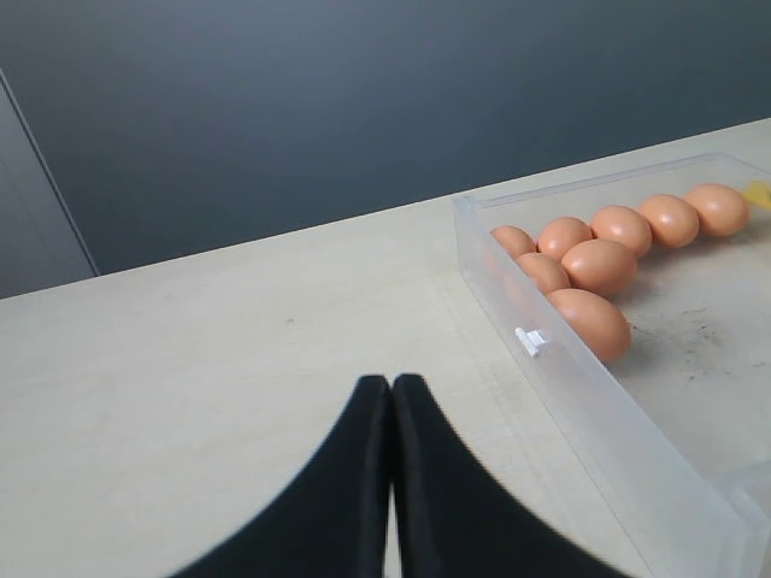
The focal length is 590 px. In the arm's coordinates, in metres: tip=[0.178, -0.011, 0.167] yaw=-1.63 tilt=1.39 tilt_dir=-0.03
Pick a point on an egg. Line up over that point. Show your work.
Egg: at (598, 322)
Spot straight below the gripper: below the picture
Gap right in the picture: about 0.107 m
Gap up in the picture: about 0.201 m
Picture right, in the arm's axes = (cos(yaw), sin(yaw)) = (cos(-1.63), sin(-1.63)) = (-0.059, -0.998)
Picture up, in the arm's axes = (-sin(yaw), cos(yaw)) = (0.998, -0.059)
Move = gap right * picture right + gap up * picture up = 0.107 * (-0.059, -0.998) + 0.201 * (0.998, -0.059) = (0.194, -0.119) m
Target = tip + move = (0.178, -0.011) + (0.194, -0.119) = (0.372, -0.130) m
Length of the move = sqrt(0.194^2 + (-0.119)^2) = 0.228 m
Lined up before the move (within 0.02 m)? 0.228 >= 0.02, so no
